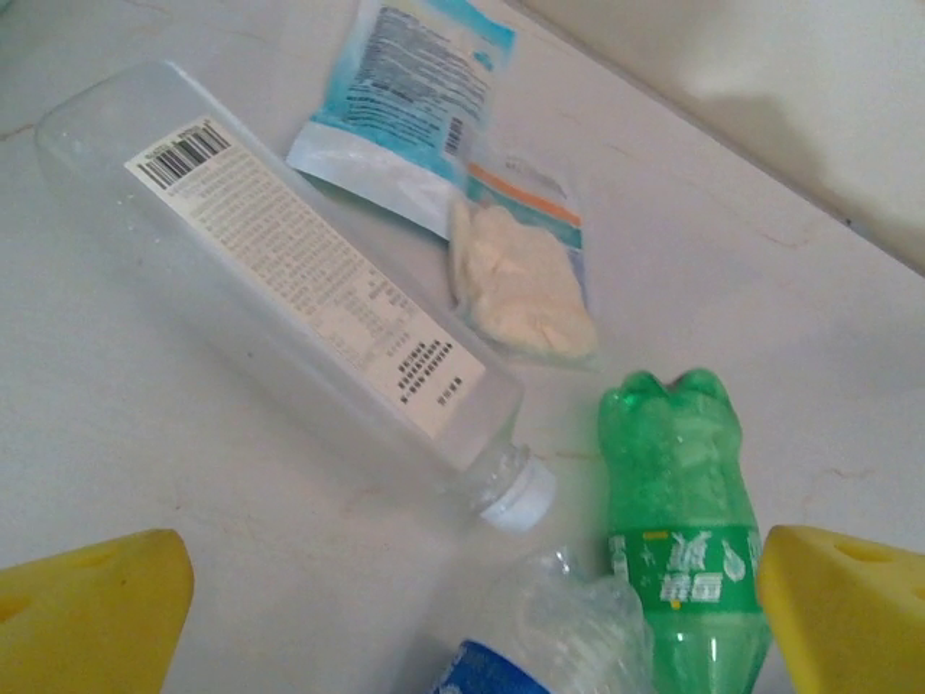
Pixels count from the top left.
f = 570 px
The small snack packet near (521, 266), when compared with the green bottle near (680, 506) in the photo, sits on the left.
the depth move for the crushed blue-labelled bottle near (557, 636) to reach the small snack packet near (521, 266), relative to the camera, is farther
Best lateral move for the gripper to clear the blue-white packet near (406, 109): right.
As viewed by the camera, the gripper fingers sit, relative to the crushed blue-labelled bottle near (557, 636), on the left.
best vertical move in the frame to get away from the blue-white packet near (406, 109): down
Vertical direction in the photo, the green bottle near (680, 506) to the blue-white packet near (406, 109): up.
Pushing the crushed blue-labelled bottle near (557, 636) to the blue-white packet near (406, 109) moves it, in depth from the camera, farther
Considering only the image's vertical axis, the way the small snack packet near (521, 266) lies from the green bottle near (680, 506) is up.
